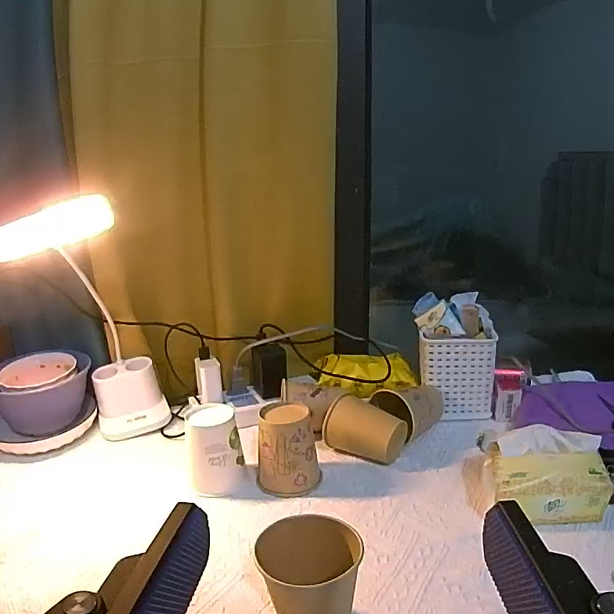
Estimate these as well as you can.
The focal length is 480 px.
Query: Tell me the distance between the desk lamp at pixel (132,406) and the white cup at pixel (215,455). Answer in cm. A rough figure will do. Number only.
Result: 22
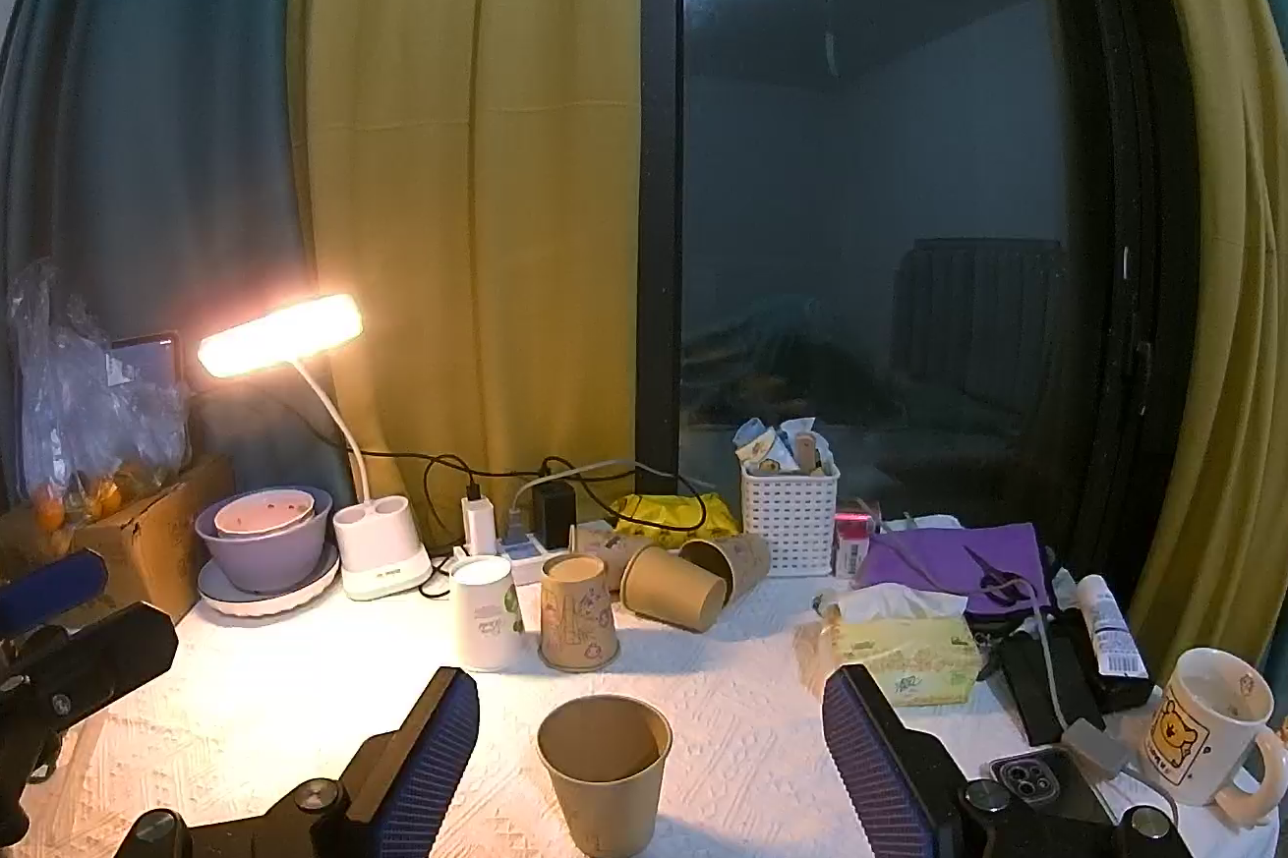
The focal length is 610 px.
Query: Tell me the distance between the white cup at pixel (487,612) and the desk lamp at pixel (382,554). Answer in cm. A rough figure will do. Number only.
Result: 22
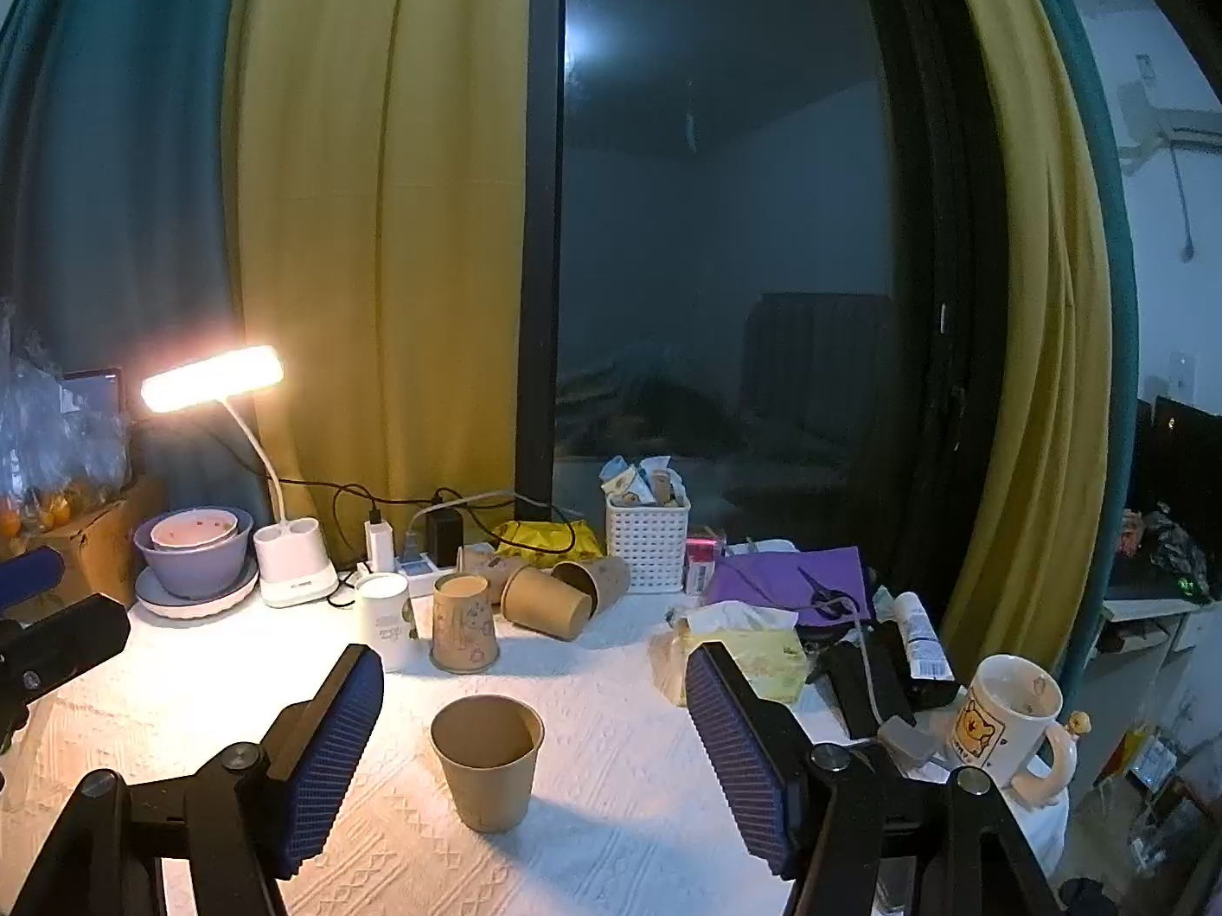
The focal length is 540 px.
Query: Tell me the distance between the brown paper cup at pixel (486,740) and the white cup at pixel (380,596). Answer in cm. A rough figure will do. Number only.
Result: 20
